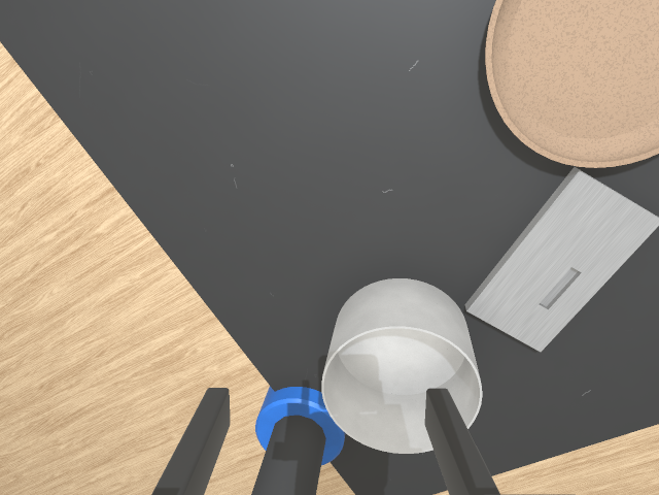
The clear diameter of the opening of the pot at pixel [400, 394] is 0.117 m.
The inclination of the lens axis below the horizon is 65 deg.
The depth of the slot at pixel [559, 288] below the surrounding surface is 0.005 m.
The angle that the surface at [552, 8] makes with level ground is 0 deg.
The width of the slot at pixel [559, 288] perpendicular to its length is 0.009 m.
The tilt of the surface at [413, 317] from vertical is 0 deg.
